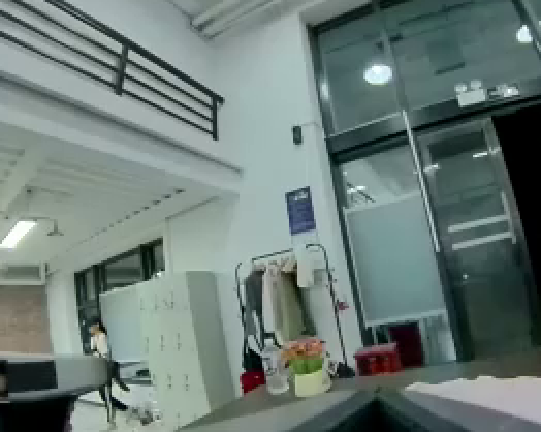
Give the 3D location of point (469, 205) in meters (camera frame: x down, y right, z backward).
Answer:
(-0.124, 1.824, -2.483)

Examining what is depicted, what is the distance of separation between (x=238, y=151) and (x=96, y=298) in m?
4.460

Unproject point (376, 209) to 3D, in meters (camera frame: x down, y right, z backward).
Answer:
(-0.075, 1.077, -3.071)

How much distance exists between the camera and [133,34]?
314.5cm

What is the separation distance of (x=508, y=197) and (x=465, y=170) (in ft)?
1.634

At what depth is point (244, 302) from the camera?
10.152ft

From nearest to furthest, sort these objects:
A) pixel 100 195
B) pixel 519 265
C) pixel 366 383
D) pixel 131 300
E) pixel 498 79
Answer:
pixel 366 383, pixel 519 265, pixel 498 79, pixel 100 195, pixel 131 300

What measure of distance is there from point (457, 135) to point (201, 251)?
3.199 metres

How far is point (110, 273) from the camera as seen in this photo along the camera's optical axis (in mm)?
5814

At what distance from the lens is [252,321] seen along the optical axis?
111.95 inches

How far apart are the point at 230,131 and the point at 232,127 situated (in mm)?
56

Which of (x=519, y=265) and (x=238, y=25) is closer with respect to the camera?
(x=519, y=265)

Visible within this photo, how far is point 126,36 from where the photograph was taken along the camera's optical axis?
10.083ft

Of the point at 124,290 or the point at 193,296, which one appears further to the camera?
the point at 124,290

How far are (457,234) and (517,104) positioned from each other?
1.447 m

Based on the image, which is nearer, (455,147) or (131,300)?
(455,147)

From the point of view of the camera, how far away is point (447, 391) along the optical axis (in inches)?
24.54

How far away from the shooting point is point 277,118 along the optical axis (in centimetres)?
354.1

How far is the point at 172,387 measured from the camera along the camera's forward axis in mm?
3375

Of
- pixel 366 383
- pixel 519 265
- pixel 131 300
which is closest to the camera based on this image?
pixel 366 383

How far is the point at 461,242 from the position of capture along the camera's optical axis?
248.2 centimetres

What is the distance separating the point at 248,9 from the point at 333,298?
363.1 cm

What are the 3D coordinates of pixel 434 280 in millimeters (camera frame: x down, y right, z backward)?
(612, 1531, -2618)
